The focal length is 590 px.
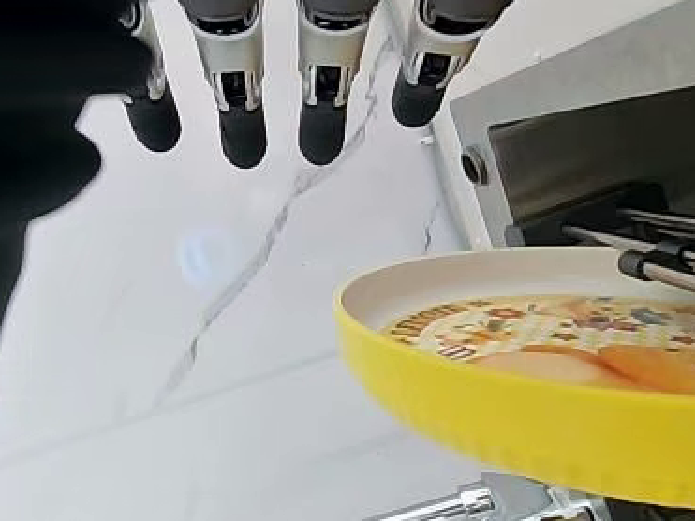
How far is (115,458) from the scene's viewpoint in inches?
22.62

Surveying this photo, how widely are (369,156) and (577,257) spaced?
0.985 ft

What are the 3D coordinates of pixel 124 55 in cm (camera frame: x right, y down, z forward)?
(-2.5, -2.3, 6.2)

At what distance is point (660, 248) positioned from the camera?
0.248 meters

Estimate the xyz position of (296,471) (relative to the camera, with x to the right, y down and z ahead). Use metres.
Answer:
(-0.052, 0.210, 0.594)

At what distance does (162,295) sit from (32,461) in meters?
0.209

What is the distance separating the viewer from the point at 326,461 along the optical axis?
595 mm

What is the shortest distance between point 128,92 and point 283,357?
0.529m

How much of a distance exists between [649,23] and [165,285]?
463 mm

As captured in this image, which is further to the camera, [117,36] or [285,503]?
[285,503]

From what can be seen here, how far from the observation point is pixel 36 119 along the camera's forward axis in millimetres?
56

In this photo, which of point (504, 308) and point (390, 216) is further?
point (390, 216)

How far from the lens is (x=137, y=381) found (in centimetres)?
57.1

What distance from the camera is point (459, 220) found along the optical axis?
57.4 centimetres

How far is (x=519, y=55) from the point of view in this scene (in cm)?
37.7

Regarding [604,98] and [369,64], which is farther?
[369,64]

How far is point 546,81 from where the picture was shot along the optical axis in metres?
0.296

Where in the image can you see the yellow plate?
(619, 387)
